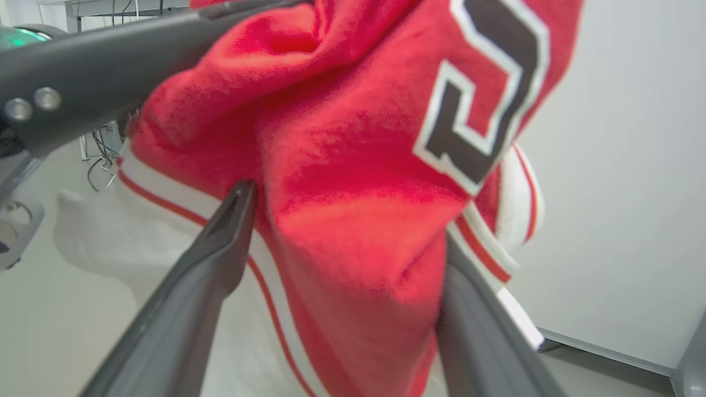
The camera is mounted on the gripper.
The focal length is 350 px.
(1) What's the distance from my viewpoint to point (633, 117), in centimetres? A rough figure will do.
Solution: I'd say 52 centimetres.
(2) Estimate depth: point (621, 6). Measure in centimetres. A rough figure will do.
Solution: I'd estimate 47 centimetres.
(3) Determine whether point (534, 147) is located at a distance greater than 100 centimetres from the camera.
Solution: no
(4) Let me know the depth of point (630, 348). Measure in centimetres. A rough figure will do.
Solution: Depth: 66 centimetres.
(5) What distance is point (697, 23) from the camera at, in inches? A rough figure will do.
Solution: Maybe 17 inches.
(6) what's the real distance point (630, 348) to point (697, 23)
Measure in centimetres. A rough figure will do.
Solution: 54 centimetres or so.
